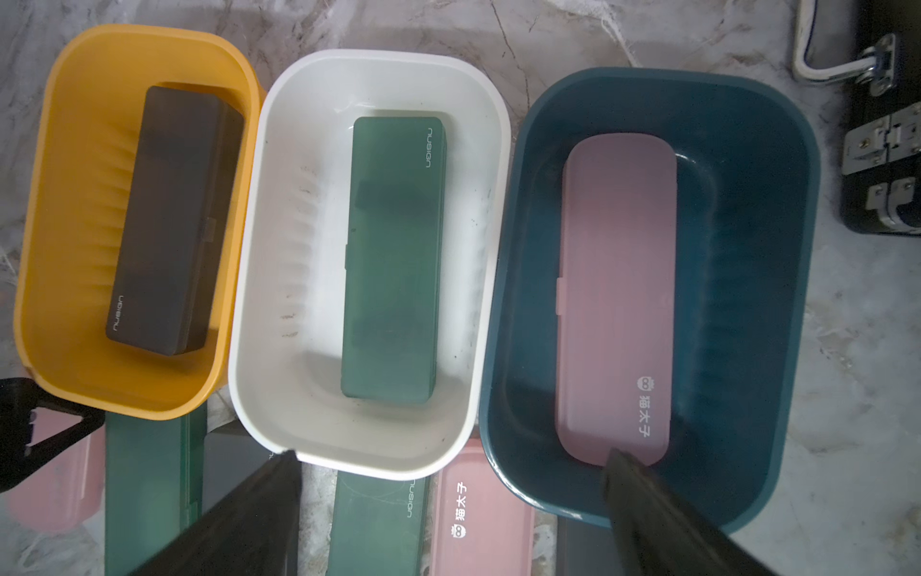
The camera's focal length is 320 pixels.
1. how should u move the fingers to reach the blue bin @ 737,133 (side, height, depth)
I'd say 175 millimeters right, 78 millimeters up and 159 millimeters forward.
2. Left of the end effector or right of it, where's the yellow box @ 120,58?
The answer is left.
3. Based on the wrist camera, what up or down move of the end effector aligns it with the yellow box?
Shift 122 millimeters up to line up.
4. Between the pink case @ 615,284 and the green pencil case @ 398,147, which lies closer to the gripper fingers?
The nearer one: the pink case.
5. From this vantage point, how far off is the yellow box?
That's 240 millimeters.
